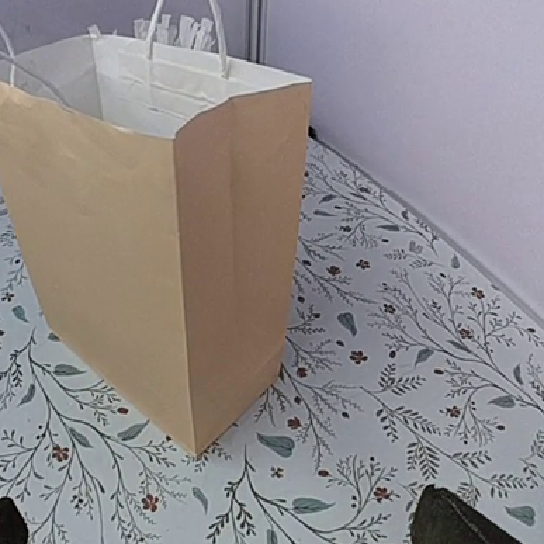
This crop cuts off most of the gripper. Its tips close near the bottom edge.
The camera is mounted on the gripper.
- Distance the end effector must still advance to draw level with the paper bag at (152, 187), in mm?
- 146mm
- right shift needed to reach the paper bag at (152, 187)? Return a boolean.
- False
